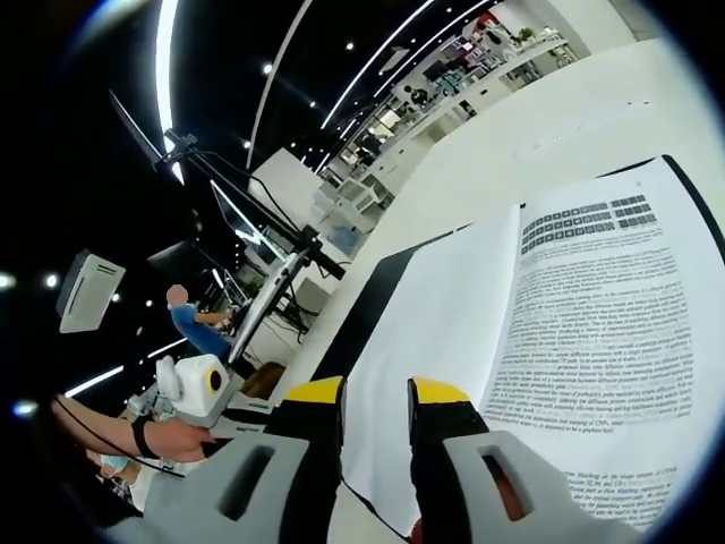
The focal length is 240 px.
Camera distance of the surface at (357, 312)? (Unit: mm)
About 386 mm.

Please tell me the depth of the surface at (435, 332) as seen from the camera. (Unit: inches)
Roughly 8.1 in from the viewpoint.

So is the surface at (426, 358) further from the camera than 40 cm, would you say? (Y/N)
N

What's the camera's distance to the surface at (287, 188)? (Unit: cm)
Somewhere near 422.8 cm.

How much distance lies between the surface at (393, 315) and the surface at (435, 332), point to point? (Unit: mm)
Around 89 mm.

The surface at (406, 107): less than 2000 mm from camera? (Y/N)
N

